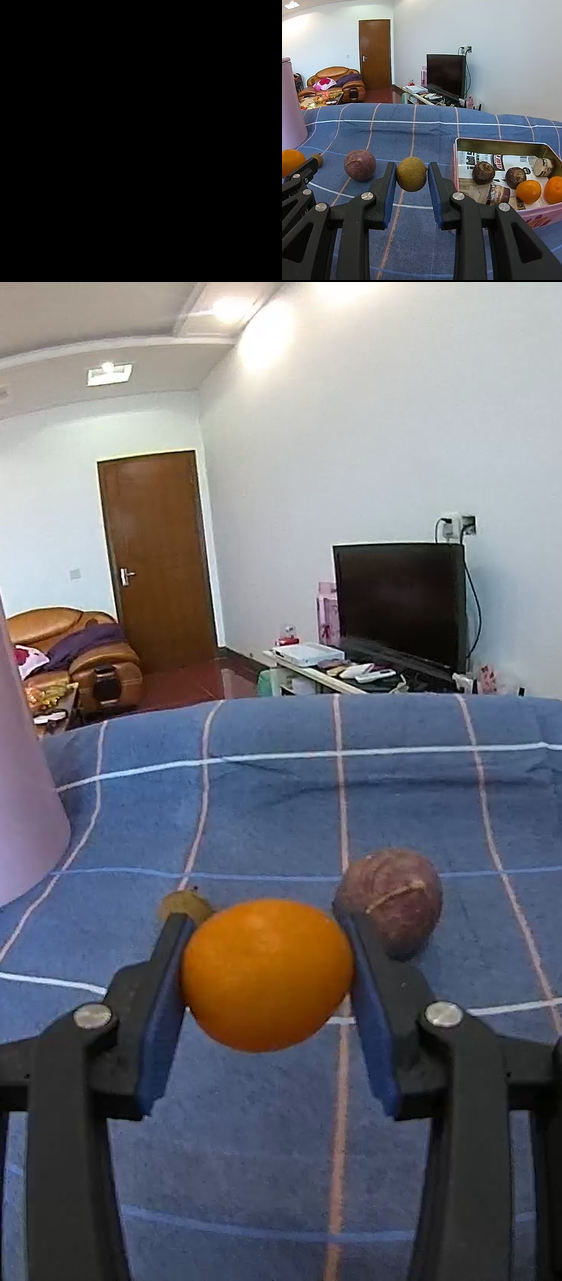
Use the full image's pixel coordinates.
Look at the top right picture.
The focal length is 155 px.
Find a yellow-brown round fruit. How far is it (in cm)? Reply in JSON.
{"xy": [411, 175], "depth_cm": 10.9}
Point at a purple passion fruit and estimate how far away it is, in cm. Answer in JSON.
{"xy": [360, 165], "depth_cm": 20.4}
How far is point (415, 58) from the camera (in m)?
2.734
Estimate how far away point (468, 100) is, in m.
1.444
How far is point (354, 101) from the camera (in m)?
3.074
